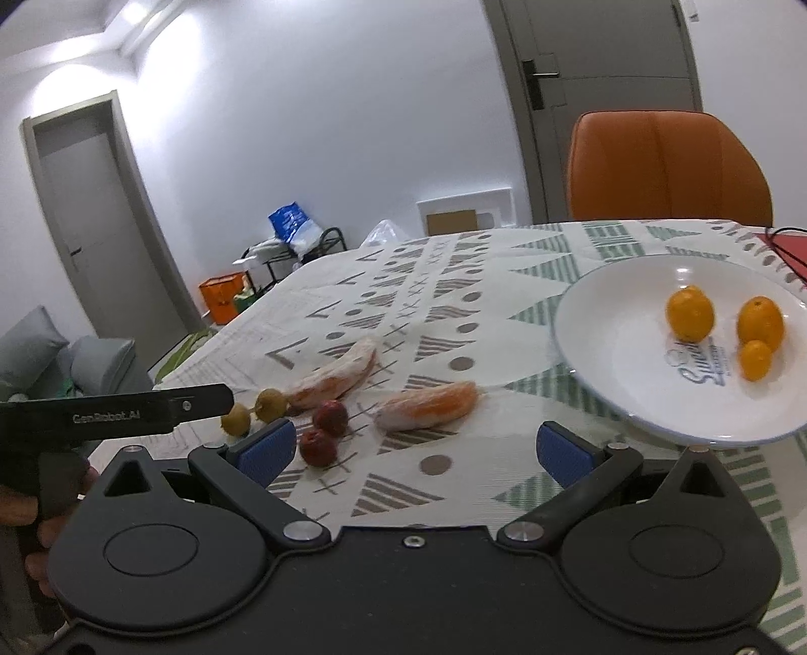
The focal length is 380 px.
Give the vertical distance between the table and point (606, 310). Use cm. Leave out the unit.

1.7

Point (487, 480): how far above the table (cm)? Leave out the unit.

0.0

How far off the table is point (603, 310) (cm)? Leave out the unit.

1.8

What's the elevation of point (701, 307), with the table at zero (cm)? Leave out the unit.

3.1

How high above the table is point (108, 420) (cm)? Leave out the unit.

10.3

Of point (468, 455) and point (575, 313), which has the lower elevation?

point (468, 455)

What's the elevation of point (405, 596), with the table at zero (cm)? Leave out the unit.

11.6

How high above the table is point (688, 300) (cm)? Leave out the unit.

3.3

